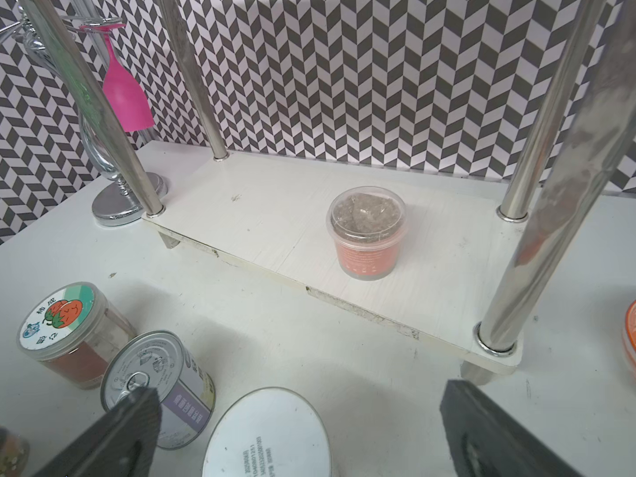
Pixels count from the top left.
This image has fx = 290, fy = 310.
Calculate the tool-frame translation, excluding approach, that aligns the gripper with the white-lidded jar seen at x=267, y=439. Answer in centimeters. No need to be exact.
In gripper coordinates, pointing the fingers straight at the white-lidded jar seen at x=267, y=439 calls for a shift of 1 centimeter left and 11 centimeters down.

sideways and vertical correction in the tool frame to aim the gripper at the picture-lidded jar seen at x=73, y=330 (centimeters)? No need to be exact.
Move the gripper 21 centimeters left and 13 centimeters down.

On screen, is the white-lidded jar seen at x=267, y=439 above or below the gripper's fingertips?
The white-lidded jar seen at x=267, y=439 appears below the gripper's fingertips in the shot.

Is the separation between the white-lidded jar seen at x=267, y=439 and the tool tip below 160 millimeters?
Yep.

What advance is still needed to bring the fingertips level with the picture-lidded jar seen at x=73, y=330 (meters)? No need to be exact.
Estimated 0.15 meters.

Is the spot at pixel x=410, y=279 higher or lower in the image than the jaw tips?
The spot at pixel x=410, y=279 is higher in the image.

